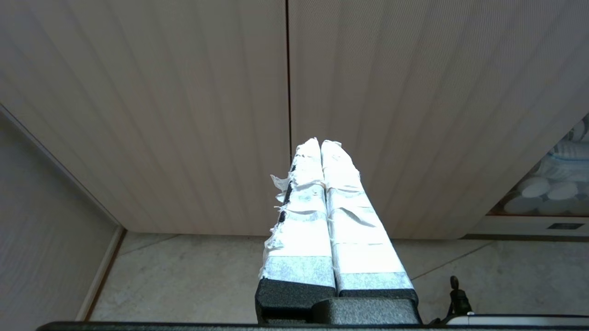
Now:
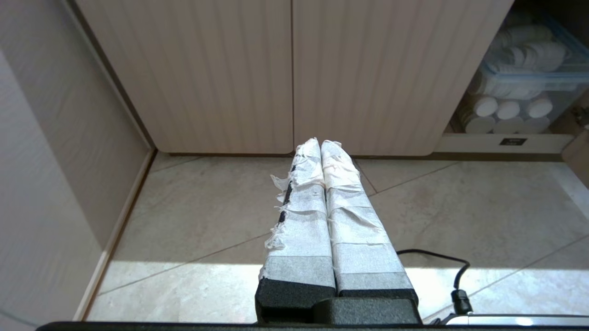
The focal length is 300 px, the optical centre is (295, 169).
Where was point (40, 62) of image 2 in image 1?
out of view
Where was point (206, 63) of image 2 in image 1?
[175, 155]
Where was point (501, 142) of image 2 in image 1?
[551, 226]
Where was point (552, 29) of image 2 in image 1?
out of view
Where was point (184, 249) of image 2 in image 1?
out of view
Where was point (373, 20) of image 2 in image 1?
[405, 113]
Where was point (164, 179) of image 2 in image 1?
[135, 265]
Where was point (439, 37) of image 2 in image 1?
[494, 131]
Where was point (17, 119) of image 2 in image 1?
out of view
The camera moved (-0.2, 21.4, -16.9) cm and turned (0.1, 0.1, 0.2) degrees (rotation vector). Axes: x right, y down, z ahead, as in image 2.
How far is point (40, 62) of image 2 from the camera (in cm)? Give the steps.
In image 1: out of view, so can't triangulate
Depth by eye ~ 55.3 cm
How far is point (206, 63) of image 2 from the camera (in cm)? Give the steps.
In image 1: (175, 155)
Lens distortion: small
Corrected for the turn = (175, 155) rotated by (-0.1, -0.1, -0.2) degrees = (174, 156)
Parallax in y = 156 - 63 = 93 px
Pixels from centre = 156 - 169 = -13 px
Depth = (focal length * move down - pixels from centre * move ahead) / parallax = (300 * 21.4 - (-13) * (-16.9)) / 93 = (6420 - 219.7) / 93 = 6200.3 / 93 = 66.7 cm
